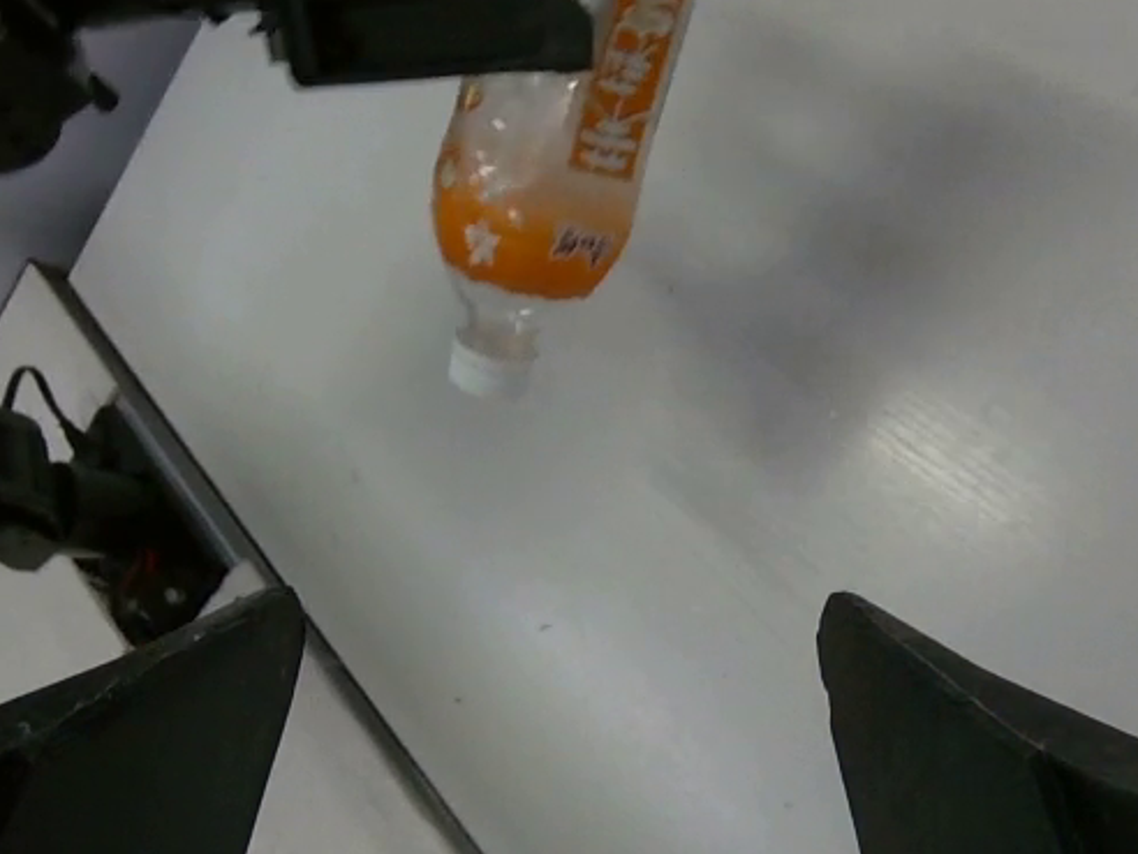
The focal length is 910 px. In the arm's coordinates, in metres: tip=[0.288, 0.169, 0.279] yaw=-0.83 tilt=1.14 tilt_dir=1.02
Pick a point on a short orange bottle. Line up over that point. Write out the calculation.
Short orange bottle: pixel (542, 156)
Going straight down, the gripper lands at: (909, 653)
Gap right in the picture ≈ -0.058 m
Gap up in the picture ≈ 0.143 m
Picture right, in the arm's axes = (cos(yaw), sin(yaw)) = (cos(-0.83), sin(-0.83)) = (0.675, -0.738)
Picture up, in the arm's axes = (-sin(yaw), cos(yaw)) = (0.738, 0.675)
Move = gap right × picture right + gap up × picture up = -0.058 × (0.675, -0.738) + 0.143 × (0.738, 0.675) = (0.066, 0.139) m
Target = tip + move = (0.288, 0.169) + (0.066, 0.139) = (0.354, 0.308) m
Distance to move = √(0.066² + 0.139²) = 0.154 m
Lined up to begin with (within 0.02 m)? 0.154 ≥ 0.02, so no
